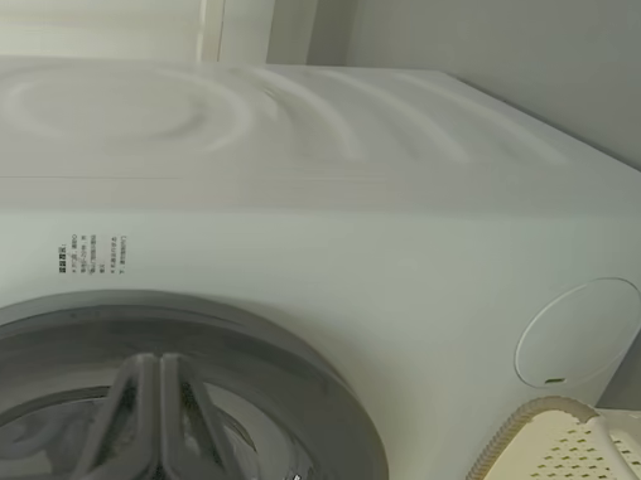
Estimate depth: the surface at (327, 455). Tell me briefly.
Estimated at 50.2 cm.
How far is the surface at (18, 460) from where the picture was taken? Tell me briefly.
Close to 46.7 cm.
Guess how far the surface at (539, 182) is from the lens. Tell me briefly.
Roughly 55.9 cm from the viewpoint.
